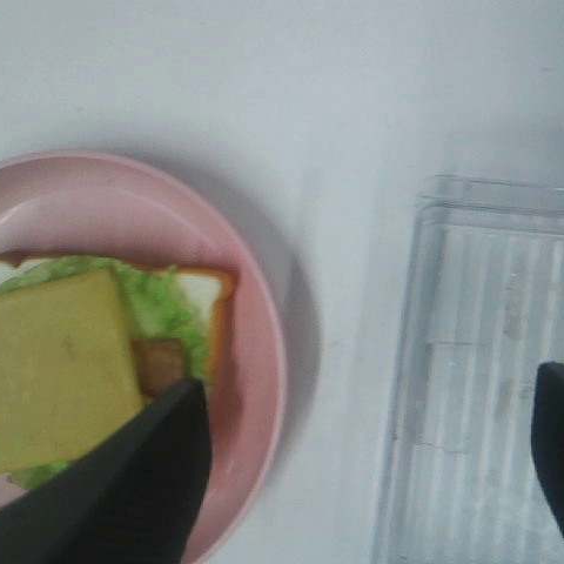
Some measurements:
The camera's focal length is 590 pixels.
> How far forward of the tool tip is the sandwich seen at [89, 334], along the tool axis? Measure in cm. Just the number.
13.6
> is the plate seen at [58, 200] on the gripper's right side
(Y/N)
N
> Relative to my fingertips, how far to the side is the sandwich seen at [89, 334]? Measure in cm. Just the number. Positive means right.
-11.8
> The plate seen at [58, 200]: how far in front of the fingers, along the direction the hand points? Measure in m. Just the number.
0.182
